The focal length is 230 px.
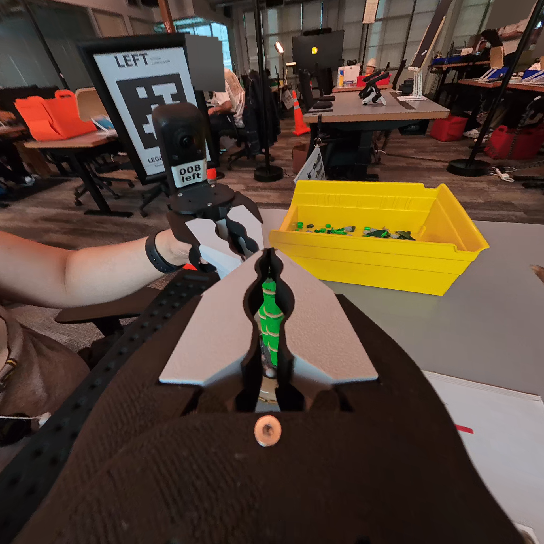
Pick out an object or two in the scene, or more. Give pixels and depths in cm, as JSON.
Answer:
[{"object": "green stalk", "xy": [269, 318], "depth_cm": 18.5}, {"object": "yellow bin", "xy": [368, 259], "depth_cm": 33.8}]

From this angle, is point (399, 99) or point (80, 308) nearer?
point (80, 308)

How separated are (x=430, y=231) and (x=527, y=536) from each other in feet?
1.298

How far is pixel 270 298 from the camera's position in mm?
167

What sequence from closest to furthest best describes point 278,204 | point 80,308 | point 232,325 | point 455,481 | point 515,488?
1. point 455,481
2. point 232,325
3. point 515,488
4. point 80,308
5. point 278,204

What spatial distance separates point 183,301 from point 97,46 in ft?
1.973

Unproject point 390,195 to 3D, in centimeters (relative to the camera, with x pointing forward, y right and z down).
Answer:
(45.9, 23.7, -15.4)

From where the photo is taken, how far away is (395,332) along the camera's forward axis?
1.026 ft

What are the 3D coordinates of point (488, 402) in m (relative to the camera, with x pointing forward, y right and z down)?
(0.241, 0.229, 0.138)

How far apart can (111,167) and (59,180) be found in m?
0.801

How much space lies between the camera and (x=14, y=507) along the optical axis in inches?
7.51

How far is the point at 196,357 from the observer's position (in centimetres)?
7.1

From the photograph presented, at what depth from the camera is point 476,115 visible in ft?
11.012

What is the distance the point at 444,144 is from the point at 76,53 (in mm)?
6689

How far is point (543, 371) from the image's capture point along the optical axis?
260 mm

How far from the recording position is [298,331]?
0.080m

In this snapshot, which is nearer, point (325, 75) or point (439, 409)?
point (439, 409)

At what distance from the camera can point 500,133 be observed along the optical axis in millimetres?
2650
